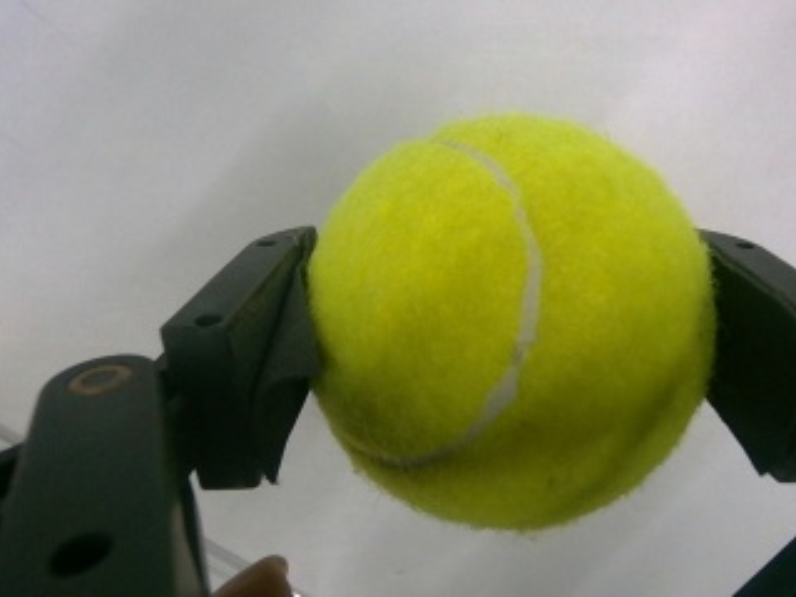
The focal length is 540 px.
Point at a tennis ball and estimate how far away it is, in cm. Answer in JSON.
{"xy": [511, 269], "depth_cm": 7.1}
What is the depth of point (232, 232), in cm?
14.6
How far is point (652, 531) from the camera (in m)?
0.193
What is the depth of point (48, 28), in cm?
12.8
